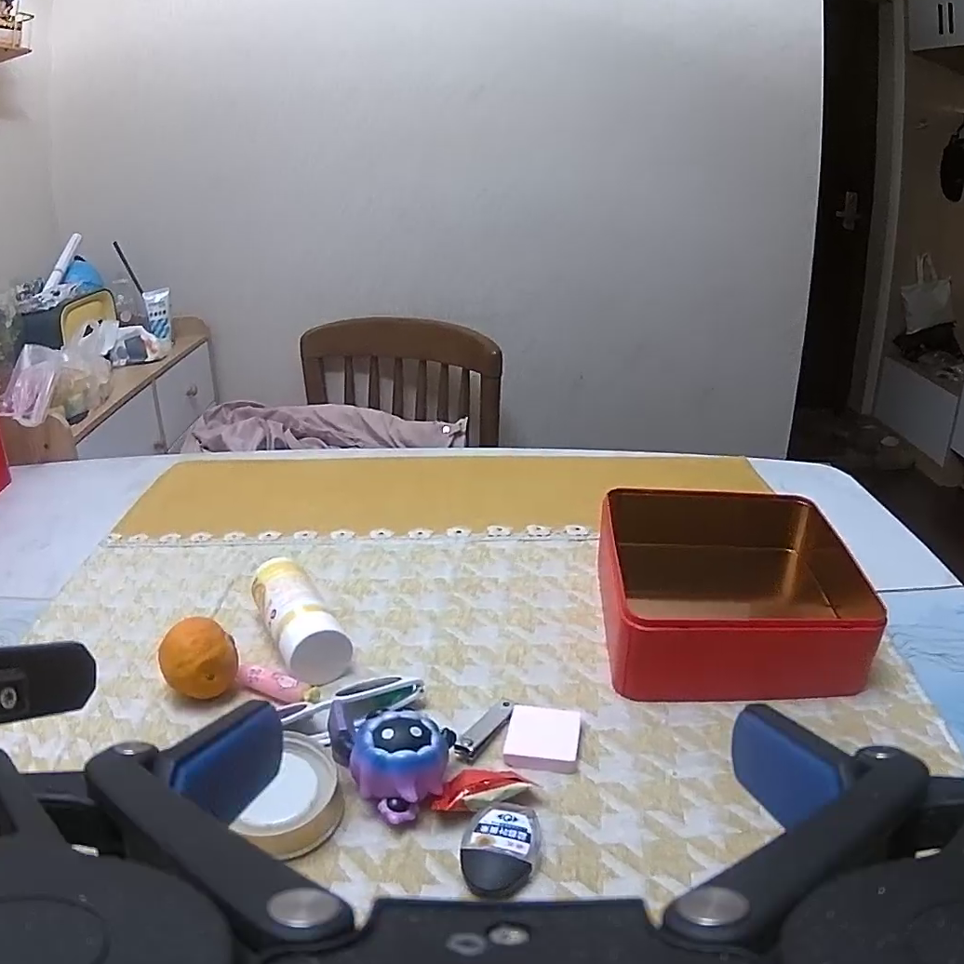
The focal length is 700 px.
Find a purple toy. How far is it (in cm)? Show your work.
Location: (398, 762)
Opposite edges: (351, 753), (443, 779)
Size in pixels = √((443 − 351)² + (779 − 753)²) = 96 px
Real size ≈ 5.0 cm
Distance from the camera = focal length × real size ÷ size in pixels = 700 × 5.0 ÷ 96 = 36.5 cm
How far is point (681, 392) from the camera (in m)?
1.463
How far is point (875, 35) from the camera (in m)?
2.208
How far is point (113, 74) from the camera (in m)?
1.010
